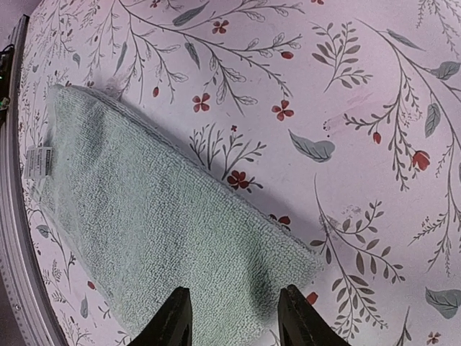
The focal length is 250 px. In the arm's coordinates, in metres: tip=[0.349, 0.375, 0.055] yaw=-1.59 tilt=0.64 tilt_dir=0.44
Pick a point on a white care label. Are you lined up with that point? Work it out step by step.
White care label: pixel (37, 167)
Spot straight below the gripper: (251, 277)
Error right in the image ~ -0.195 m
Error up in the image ~ 0.070 m
Image right, in the arm's axes = (cos(yaw), sin(yaw)) = (cos(-1.59), sin(-1.59)) = (-0.019, -1.000)
Image up, in the arm's axes = (-sin(yaw), cos(yaw)) = (1.000, -0.019)
Move = error right * image right + error up * image up = -0.195 * (-0.019, -1.000) + 0.070 * (1.000, -0.019) = (0.074, 0.194) m
Target = tip + move = (0.349, 0.375) + (0.074, 0.194) = (0.423, 0.569) m
Distance to move = sqrt(0.074**2 + 0.194**2) = 0.208 m
Lined up (within 0.02 m)? 0.208 >= 0.02, so no
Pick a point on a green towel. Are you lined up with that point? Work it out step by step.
Green towel: pixel (151, 226)
Spot straight below the gripper: (251, 277)
Error right in the image ~ -0.064 m
Error up in the image ~ 0.026 m
Image right, in the arm's axes = (cos(yaw), sin(yaw)) = (cos(-1.59), sin(-1.59)) = (-0.019, -1.000)
Image up, in the arm's axes = (-sin(yaw), cos(yaw)) = (1.000, -0.019)
Move = error right * image right + error up * image up = -0.064 * (-0.019, -1.000) + 0.026 * (1.000, -0.019) = (0.027, 0.064) m
Target = tip + move = (0.349, 0.375) + (0.027, 0.064) = (0.376, 0.439) m
Distance to move = sqrt(0.027**2 + 0.064**2) = 0.069 m
Lined up (within 0.02 m)? 0.069 >= 0.02, so no
